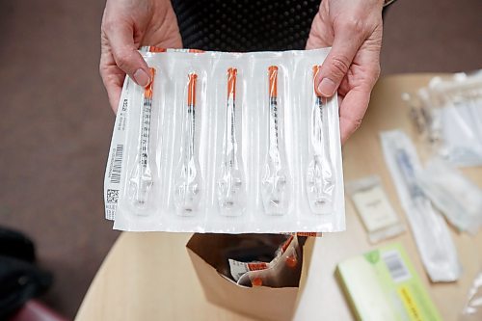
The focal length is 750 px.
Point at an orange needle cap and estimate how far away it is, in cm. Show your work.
Position in the image: (191, 89)
Opposite edges: (190, 105), (193, 72)
Span in pixels = sqrt((193 - 190)**2 + (105 - 72)**2) = 33 px
Actual span ~ 3.0 cm
Distance from the camera = focal length * actual span / span in pixels = 750 * 3.0 / 33 = 68.2 cm
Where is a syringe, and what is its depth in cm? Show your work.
Position in the image: (275, 156)
Opposite edges: (273, 66), (277, 212)
Span in pixels = sqrt((277 - 273)**2 + (212 - 66)**2) = 146 px
Actual span ~ 12.8 cm
Distance from the camera = focal length * actual span / span in pixels = 750 * 12.8 / 146 = 65.8 cm
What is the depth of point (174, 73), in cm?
69.2
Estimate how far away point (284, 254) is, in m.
0.62
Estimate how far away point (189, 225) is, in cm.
63.6
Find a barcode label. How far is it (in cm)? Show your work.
Position in the image: (117, 165)
Opposite edges: (115, 183), (120, 144)
Span in pixels = sqrt((120 - 115)**2 + (183 - 144)**2) = 39 px
Actual span ~ 3.5 cm
Distance from the camera = focal length * actual span / span in pixels = 750 * 3.5 / 39 = 67.3 cm
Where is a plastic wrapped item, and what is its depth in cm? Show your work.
Position in the image: (226, 146)
Opposite edges: (110, 149), (339, 142)
Span in pixels = sqrt((339 - 110)**2 + (149 - 142)**2) = 229 px
Actual span ~ 20.3 cm
Distance from the camera = focal length * actual span / span in pixels = 750 * 20.3 / 229 = 66.5 cm
